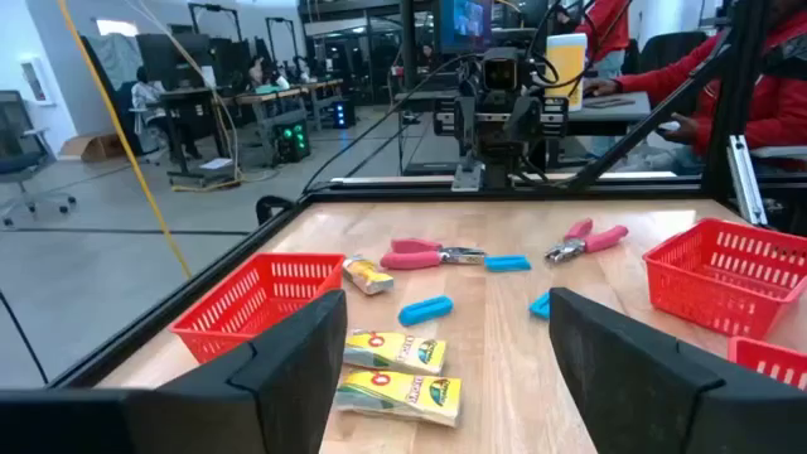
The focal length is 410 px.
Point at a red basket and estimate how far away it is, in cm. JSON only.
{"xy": [279, 281], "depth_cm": 46.6}
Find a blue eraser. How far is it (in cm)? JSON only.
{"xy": [419, 313], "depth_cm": 41.8}
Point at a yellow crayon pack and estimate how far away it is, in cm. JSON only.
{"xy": [376, 391], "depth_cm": 30.5}
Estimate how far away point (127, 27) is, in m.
4.279
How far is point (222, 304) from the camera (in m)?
0.399
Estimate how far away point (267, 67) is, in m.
4.445
